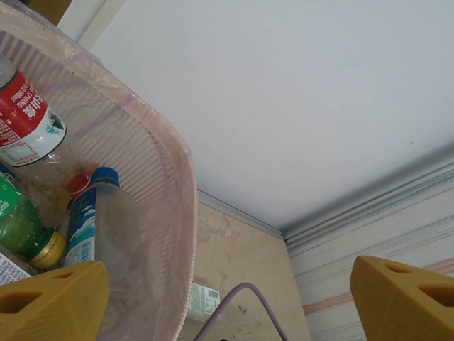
Prompt: Where is the red label vertically in the frame compared to the green bottle, up or down?
Response: up

Prompt: which direction should the gripper slide sideways so it gets closer to the red label?
Response: left

Prompt: Will the fingertips go beyond the red label if the gripper is pushed forward 10 inches? Write 1 for yes and 0 for no.
Response: 1

Prompt: In terms of horizontal position, does the green bottle sit left of the gripper? Write 1 for yes and 0 for no.
Response: 1

